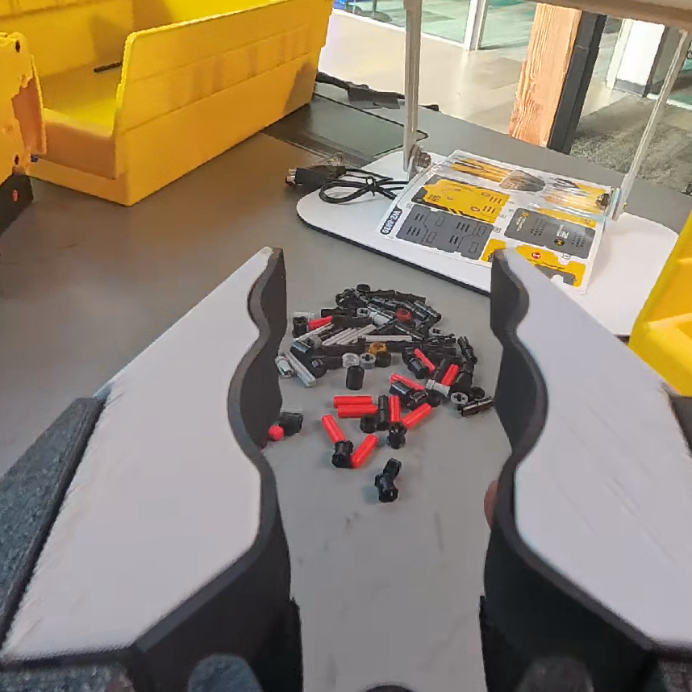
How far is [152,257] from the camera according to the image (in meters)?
0.355

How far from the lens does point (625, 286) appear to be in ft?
1.187

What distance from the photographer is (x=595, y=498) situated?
7.6 cm

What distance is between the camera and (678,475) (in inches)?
3.06

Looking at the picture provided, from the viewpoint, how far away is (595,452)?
82 millimetres

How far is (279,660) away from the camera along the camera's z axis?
186 mm

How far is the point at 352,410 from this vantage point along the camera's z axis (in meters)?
0.265

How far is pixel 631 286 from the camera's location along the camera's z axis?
362 mm

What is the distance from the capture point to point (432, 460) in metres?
0.250
